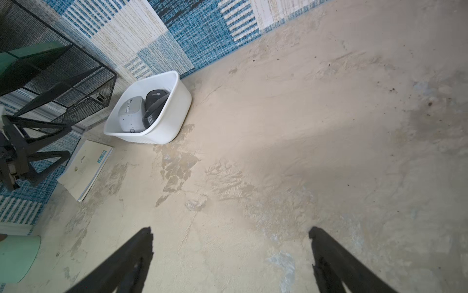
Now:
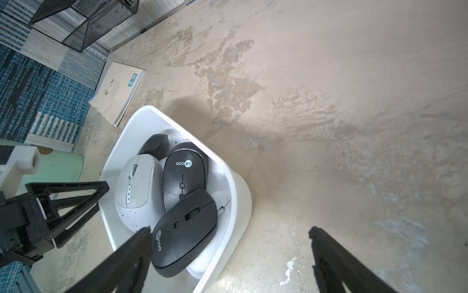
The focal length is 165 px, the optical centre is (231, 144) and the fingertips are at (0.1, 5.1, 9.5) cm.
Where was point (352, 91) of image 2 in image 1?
[250, 160]
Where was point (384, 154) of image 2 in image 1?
[268, 204]
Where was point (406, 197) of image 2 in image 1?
[281, 235]
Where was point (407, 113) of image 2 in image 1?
[278, 174]
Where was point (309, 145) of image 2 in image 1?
[227, 202]
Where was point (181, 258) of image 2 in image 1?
out of view
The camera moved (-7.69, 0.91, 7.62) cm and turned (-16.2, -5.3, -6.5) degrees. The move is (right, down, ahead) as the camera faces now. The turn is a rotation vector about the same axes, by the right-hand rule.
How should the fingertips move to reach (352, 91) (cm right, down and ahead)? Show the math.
In image 1: (250, 160)
Lens distortion: small
Corrected for the turn = (250, 160) rotated by (16.2, 5.3, 6.5) degrees = (267, 116)
Disparity in x = 267 - 352 = -85 px
Pixels from centre = 267 - 231 = 36 px
Depth = (focal length · move right - pixels from centre · move ahead) / disparity = (165 · (-7.69) - 36 · 7.62) / (-85) = (-1268.85 - 274.32) / (-85) = -1543.17 / (-85) = 18.2 cm
Right of the camera ≈ 13.4 cm
Down from the camera ≈ -5.5 cm
From the fingertips = (right, down, depth) - fingertips = (13.4, -5.5, 18.2) - (0.1, 5.1, 9.5) = (13.3, -10.6, 8.7) cm
Between the fingers? no
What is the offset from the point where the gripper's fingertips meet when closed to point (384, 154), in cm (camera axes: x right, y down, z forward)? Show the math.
In image 1: (268, 204)
Lens distortion: small
Corrected for the turn = (268, 204) rotated by (16.2, 5.3, 6.5) degrees = (277, 160)
Disparity in x = 277 - 384 = -107 px
Pixels from centre = 277 - 231 = 46 px
Depth = (focal length · move right - pixels from centre · move ahead) / disparity = (165 · (-7.69) - 46 · 7.62) / (-107) = (-1268.85 - 350.52) / (-107) = -1619.37 / (-107) = 15.1 cm
Right of the camera ≈ 14.1 cm
Down from the camera ≈ 0.8 cm
From the fingertips = (right, down, depth) - fingertips = (14.1, 0.8, 15.1) - (0.1, 5.1, 9.5) = (14.0, -4.3, 5.6) cm
Between the fingers? no
